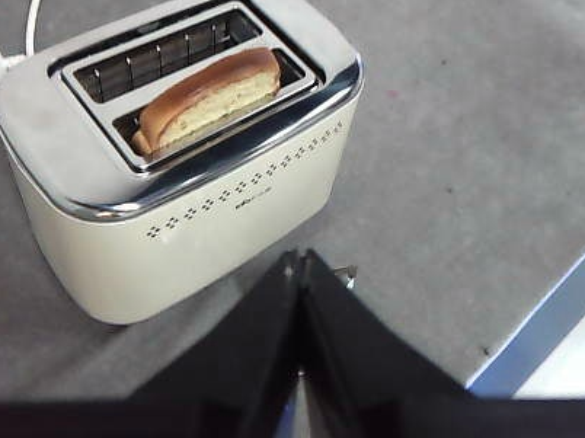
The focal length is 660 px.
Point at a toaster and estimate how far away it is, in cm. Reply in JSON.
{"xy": [134, 230], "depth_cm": 40.3}
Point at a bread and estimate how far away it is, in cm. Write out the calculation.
Pixel: (245, 77)
Edges: (138, 129), (277, 62)
Size in the image = sqrt((277 - 138)^2 + (129 - 62)^2) = 154 px
Actual size: about 9.9 cm
Distance from the camera = focal length * actual size / size in the image = 660 * 9.9 / 154 = 42.4 cm
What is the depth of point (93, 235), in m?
0.40
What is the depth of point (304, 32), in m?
0.50
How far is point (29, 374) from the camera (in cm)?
49.7
